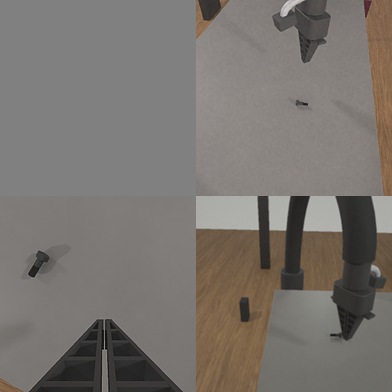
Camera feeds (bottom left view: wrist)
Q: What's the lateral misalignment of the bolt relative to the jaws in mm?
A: Left: 72 mm.
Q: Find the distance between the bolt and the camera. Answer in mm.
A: 161 mm.
